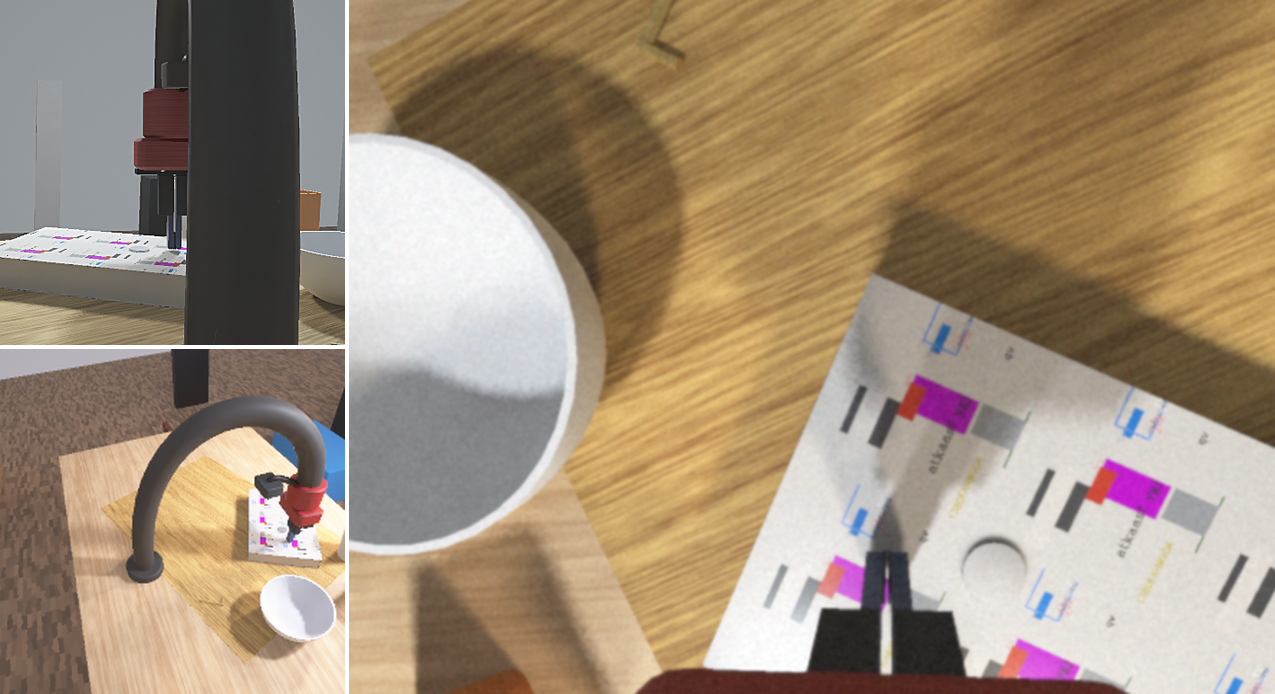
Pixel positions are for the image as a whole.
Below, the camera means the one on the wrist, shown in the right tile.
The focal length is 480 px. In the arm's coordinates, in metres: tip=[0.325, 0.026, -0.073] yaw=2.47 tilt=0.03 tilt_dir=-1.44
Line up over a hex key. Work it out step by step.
Hex key: pixel (656, 25)
Spot straight below the gripper: (887, 559)
Error right in the picture ≈ -0.097 m
Error up in the picture ≈ 0.210 m
Picture right, in the arm's axes = (cos(yaw), sin(yaw)) = (cos(2.47), sin(2.47)) = (-0.783, 0.622)
Picture up, in the arm's axes = (-sin(yaw), cos(yaw)) = (-0.622, -0.783)
Move = error right × picture right + error up × picture up = -0.097 × (-0.783, 0.622) + 0.210 × (-0.622, -0.783) = (-0.055, -0.225) m
Goal = tip + move = (0.325, 0.026) + (-0.055, -0.225) = (0.270, -0.199) m
Length of the move = √((-0.055)² + (-0.225)²) = 0.232 m
Lined up before moving (within 0.02 m)? 0.232 ≥ 0.02, so no
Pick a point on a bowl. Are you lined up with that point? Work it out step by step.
Bowl: pixel (457, 349)
Spot straight below the gripper: (887, 559)
Error right in the picture ≈ -0.191 m
Error up in the picture ≈ 0.077 m
Picture right, in the arm's axes = (cos(yaw), sin(yaw)) = (cos(2.47), sin(2.47)) = (-0.783, 0.622)
Picture up, in the arm's axes = (-sin(yaw), cos(yaw)) = (-0.622, -0.783)
Move = error right × picture right + error up × picture up = -0.191 × (-0.783, 0.622) + 0.077 × (-0.622, -0.783) = (0.102, -0.179) m
Goal = tip + move = (0.325, 0.026) + (0.102, -0.179) = (0.427, -0.153) m
Length of the move = √(0.102² + (-0.179)²) = 0.206 m
Lined up (within 0.02 m)? 0.206 ≥ 0.02, so no
